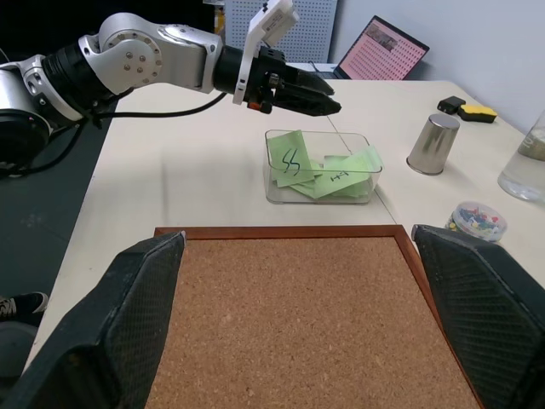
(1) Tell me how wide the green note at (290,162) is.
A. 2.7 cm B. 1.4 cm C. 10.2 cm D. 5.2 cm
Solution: D
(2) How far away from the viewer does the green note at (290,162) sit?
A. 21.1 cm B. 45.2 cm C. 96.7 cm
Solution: B
